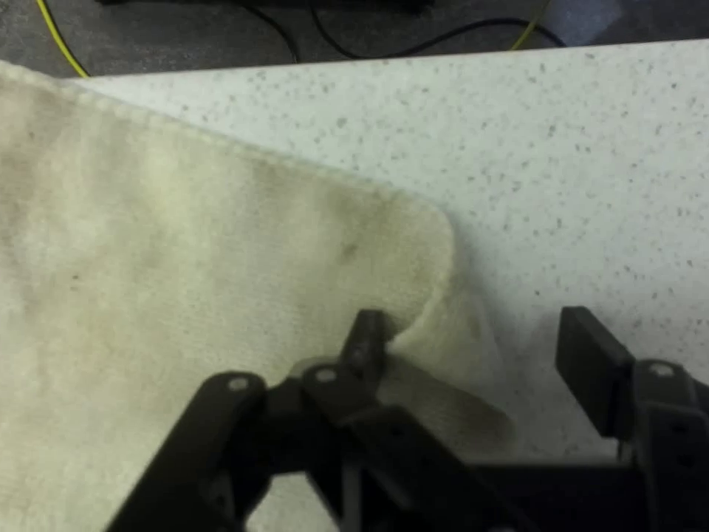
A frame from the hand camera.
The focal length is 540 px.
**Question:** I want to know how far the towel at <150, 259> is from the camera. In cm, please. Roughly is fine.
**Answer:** 15 cm

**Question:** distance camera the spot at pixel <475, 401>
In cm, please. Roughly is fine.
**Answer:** 16 cm

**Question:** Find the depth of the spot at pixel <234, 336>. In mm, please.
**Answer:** 152 mm

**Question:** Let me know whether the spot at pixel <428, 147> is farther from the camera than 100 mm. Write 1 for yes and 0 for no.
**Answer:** 1

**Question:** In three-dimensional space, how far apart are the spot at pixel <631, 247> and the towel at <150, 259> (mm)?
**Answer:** 144 mm

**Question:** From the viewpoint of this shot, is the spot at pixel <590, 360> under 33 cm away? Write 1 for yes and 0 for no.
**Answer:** 1

